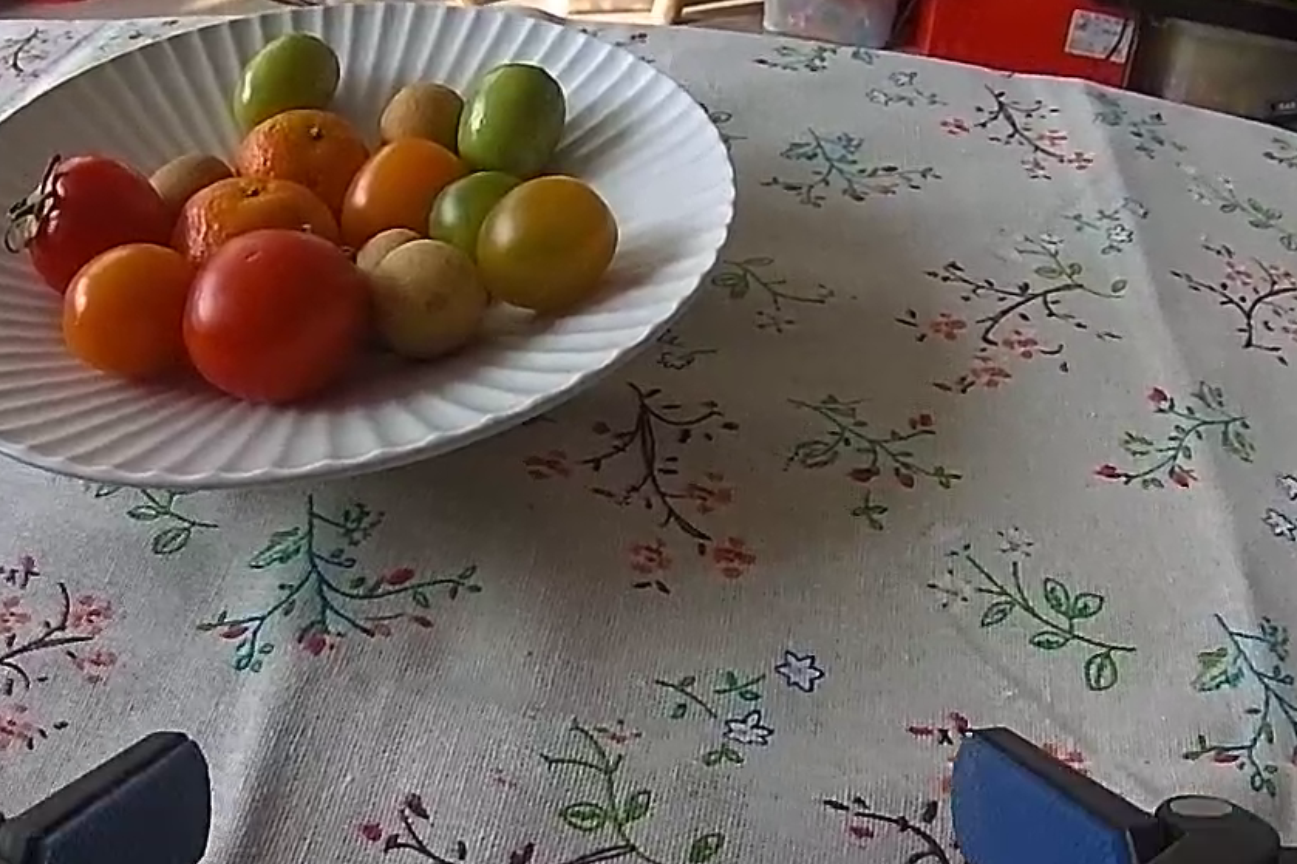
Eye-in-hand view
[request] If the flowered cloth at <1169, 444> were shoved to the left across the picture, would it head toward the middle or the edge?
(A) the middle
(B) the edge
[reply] A
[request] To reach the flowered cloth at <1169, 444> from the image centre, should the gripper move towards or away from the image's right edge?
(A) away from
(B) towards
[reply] B
